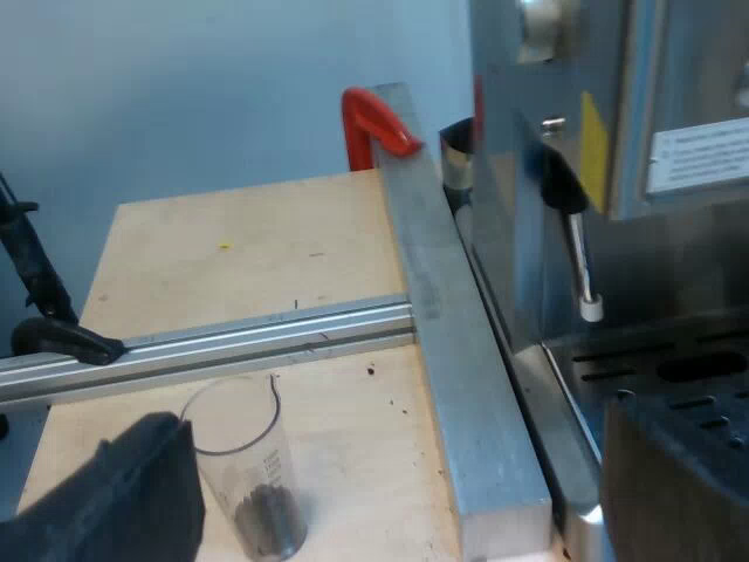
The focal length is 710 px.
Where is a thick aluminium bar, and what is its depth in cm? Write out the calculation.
Position in the image: (297, 336)
Endpoints: (200, 328), (208, 377)
Apparent size = sqrt((208 - 200)^2 + (377 - 328)^2) = 50 px
Actual size ≈ 3.7 cm
Distance from the camera = focal length * actual size / apparent size = 710 * 3.7 / 50 = 52.5 cm
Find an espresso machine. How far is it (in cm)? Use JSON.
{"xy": [612, 125], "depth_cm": 24.7}
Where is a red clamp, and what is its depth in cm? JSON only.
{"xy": [368, 116], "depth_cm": 69.5}
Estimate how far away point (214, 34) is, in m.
1.103
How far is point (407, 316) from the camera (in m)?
0.530
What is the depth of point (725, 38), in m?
0.227
